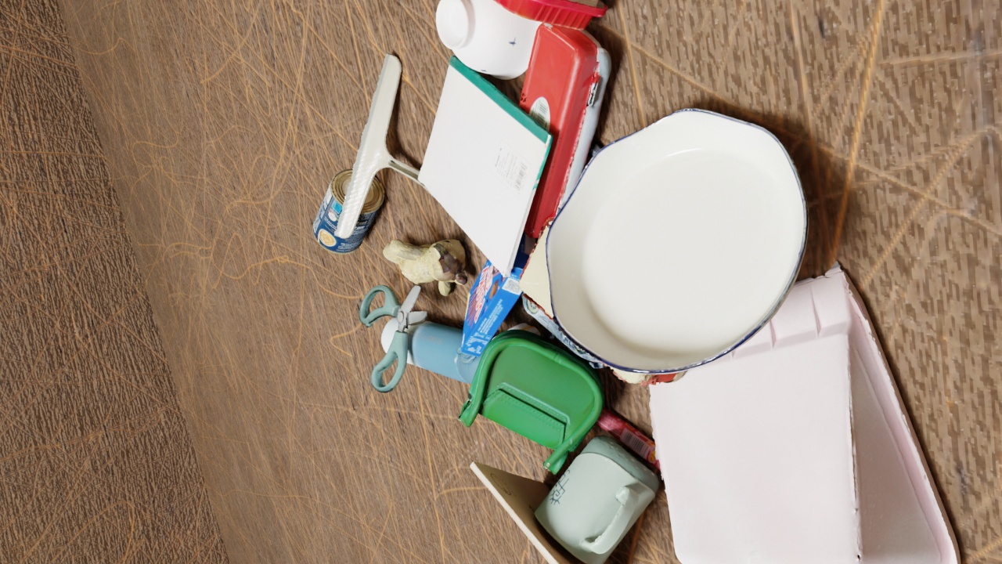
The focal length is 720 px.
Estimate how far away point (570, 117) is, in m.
0.648
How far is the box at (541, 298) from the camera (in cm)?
63.6
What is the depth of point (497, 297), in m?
0.769
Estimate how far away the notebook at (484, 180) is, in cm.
73.0
